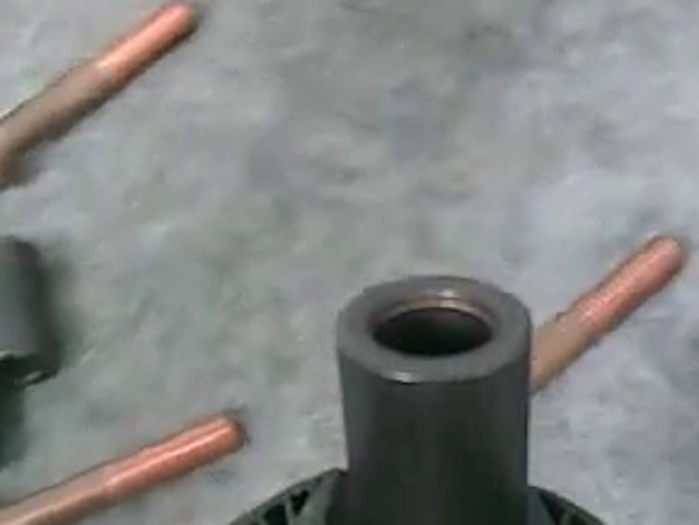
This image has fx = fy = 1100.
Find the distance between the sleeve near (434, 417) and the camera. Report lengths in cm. 10.6
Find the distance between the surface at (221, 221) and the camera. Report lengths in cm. 27.9
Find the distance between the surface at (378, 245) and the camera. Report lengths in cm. 26.3
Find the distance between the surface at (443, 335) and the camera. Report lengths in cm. 12.0
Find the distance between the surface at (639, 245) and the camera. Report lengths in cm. 24.5
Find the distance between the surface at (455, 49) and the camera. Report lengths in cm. 28.1
